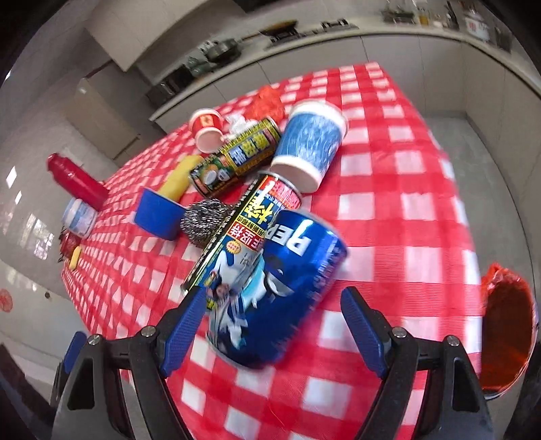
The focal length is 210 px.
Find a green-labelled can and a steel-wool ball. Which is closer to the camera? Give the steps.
Green-labelled can: at (237, 156), depth ≈ 24.1 cm
Steel-wool ball: at (203, 220), depth ≈ 20.5 cm
Depths: 20.5 < 24.1
Closer to the camera: steel-wool ball
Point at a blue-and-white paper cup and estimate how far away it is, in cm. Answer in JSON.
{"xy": [311, 142], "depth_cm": 18.0}
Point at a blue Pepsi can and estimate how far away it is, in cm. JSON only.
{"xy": [281, 291], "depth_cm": 11.6}
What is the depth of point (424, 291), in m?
0.123
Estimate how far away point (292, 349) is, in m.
0.148
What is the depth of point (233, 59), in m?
1.327
